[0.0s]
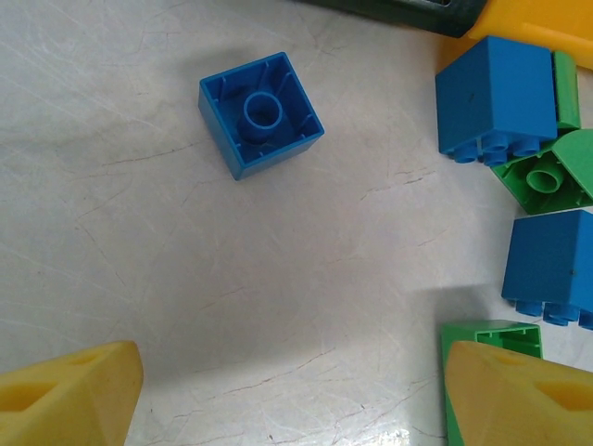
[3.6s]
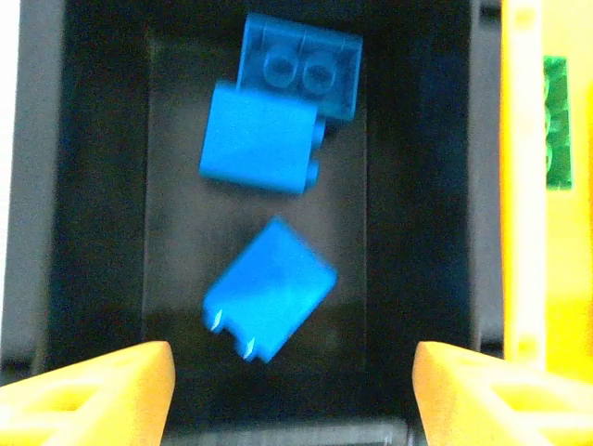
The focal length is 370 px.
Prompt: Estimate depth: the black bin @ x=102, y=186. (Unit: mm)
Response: 115 millimeters

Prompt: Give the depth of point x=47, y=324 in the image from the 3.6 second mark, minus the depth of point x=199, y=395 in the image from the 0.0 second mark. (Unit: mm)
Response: -40 millimeters

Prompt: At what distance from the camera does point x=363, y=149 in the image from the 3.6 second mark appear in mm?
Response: 171 millimeters

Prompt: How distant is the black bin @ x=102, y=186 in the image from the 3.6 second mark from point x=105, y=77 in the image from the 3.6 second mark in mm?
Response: 35 millimeters

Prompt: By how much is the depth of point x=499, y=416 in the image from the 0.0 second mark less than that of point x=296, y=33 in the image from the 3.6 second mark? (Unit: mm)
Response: 75 millimeters

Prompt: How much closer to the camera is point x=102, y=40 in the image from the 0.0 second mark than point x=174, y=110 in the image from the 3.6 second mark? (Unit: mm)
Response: 28 millimeters

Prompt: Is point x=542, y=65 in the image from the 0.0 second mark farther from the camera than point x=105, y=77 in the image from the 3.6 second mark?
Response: Yes

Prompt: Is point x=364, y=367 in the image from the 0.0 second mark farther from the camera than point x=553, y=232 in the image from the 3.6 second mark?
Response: No

